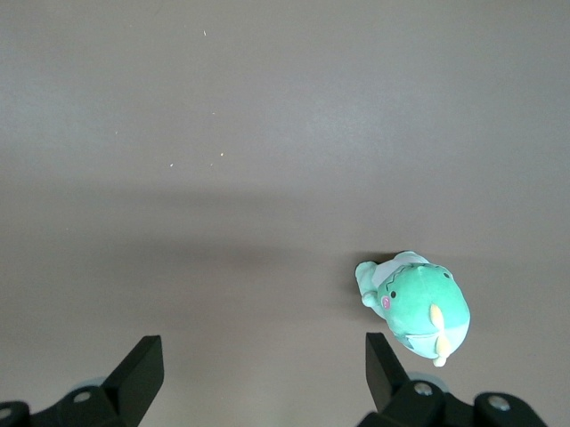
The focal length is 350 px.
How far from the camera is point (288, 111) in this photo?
20.68 inches

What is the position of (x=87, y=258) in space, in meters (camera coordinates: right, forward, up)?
(-0.334, 0.572, -0.073)

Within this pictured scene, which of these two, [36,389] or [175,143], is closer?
[175,143]

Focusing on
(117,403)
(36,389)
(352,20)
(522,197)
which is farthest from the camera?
(36,389)

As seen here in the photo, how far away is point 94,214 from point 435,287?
519 mm

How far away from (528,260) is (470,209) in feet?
0.434

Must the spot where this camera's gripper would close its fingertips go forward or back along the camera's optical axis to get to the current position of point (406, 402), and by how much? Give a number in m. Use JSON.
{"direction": "back", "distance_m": 0.064}

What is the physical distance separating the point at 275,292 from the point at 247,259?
73mm

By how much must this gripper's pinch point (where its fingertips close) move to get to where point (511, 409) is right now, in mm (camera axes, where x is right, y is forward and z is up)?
(71, -72, 7)

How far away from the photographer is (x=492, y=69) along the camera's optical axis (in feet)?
1.669

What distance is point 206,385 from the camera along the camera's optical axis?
61.0 cm

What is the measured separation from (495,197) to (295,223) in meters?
0.320

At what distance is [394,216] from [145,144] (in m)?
0.410

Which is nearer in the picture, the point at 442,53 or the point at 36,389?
the point at 442,53

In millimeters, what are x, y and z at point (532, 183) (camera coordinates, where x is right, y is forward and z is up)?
(385, 536, 49)

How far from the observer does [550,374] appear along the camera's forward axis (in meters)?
0.592

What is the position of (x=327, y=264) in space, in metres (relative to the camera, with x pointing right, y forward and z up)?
(0.066, 0.566, -0.082)

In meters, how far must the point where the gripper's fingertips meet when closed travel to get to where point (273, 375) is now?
0.494

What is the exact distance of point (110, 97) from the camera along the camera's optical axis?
0.527 meters

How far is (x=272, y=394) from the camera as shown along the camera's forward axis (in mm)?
610

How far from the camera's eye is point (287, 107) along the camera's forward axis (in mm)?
524

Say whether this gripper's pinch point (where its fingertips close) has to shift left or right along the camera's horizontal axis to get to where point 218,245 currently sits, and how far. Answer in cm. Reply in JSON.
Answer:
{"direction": "left", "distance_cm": 10.1}

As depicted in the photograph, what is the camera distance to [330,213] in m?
0.551

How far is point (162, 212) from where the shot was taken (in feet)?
1.826

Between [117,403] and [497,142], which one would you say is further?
[497,142]

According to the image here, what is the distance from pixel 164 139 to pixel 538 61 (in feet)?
1.886

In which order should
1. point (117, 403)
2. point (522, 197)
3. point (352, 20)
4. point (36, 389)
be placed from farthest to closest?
point (36, 389)
point (522, 197)
point (352, 20)
point (117, 403)
